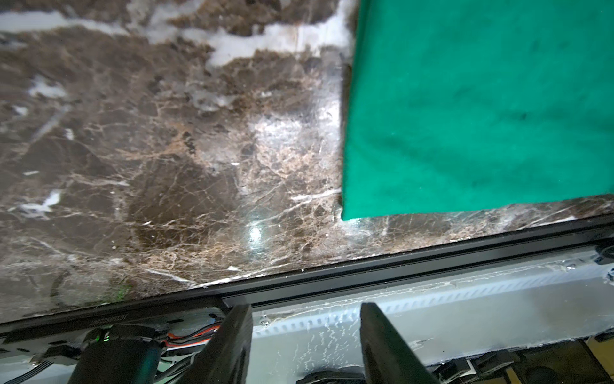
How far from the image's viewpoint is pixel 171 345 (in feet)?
0.716

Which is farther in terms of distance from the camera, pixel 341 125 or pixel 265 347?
pixel 265 347

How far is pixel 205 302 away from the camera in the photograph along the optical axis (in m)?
0.196

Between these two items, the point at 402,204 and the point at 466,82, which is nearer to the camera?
the point at 466,82

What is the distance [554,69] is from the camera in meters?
0.100

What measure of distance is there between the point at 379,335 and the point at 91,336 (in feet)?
0.832

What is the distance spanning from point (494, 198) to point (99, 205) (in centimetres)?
25.6

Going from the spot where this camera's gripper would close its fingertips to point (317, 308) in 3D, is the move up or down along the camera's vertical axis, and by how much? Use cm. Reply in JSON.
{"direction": "down", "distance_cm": 6.8}

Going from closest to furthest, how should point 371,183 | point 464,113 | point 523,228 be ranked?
point 464,113
point 371,183
point 523,228

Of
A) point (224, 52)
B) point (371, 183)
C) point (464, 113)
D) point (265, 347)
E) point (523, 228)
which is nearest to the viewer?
point (224, 52)

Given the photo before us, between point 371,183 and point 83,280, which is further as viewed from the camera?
point 83,280

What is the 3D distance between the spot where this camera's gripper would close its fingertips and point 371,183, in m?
0.080

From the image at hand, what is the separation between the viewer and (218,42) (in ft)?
0.273

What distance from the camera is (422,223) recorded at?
174mm

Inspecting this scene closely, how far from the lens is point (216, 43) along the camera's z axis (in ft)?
0.274

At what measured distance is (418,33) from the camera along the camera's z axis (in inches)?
3.38

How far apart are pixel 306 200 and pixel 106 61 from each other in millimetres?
110

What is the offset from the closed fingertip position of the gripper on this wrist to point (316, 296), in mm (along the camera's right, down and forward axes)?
(13, 53, 132)

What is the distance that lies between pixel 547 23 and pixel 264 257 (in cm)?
19.6

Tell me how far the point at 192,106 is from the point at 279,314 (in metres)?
0.213

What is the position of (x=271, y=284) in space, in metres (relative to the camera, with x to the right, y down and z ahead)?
(-0.030, 0.079, 0.200)

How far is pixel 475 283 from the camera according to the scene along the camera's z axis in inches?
9.83

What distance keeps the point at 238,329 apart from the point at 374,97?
0.107 m

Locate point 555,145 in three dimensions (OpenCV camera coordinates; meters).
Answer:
(0.149, -0.026, 0.128)

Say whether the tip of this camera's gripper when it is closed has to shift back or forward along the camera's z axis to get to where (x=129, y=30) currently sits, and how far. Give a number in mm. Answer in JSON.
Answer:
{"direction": "back", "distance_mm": 17}

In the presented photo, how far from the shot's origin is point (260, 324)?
24.3 centimetres

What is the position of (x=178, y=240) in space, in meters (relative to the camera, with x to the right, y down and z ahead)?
(-0.088, 0.031, 0.151)
